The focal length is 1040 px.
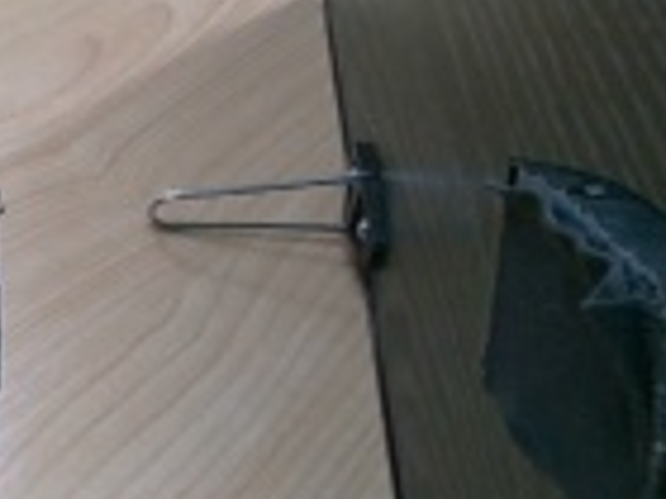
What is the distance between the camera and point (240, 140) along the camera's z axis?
36.7 cm

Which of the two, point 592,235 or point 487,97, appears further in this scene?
point 487,97

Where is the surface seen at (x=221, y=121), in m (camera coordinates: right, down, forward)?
(-0.041, -0.046, 0.369)

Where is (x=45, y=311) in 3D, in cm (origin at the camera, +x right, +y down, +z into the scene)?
(-8.1, 1.8, 28.4)

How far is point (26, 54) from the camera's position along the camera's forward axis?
1.135 ft

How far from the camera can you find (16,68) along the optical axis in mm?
340

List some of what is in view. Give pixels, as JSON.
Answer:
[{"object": "wire clip", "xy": [268, 206]}]

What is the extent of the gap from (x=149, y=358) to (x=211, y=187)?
7.7cm

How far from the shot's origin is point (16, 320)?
10.93 inches

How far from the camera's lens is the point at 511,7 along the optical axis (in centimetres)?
22.6

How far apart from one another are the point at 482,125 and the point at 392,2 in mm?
100

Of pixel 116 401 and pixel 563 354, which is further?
pixel 116 401

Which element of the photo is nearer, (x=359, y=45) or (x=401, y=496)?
(x=401, y=496)

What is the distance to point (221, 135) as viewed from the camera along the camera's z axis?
1.195 ft

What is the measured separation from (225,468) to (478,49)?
0.126 metres

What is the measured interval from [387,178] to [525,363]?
21.8cm

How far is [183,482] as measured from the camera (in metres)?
0.271

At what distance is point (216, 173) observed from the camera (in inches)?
13.80
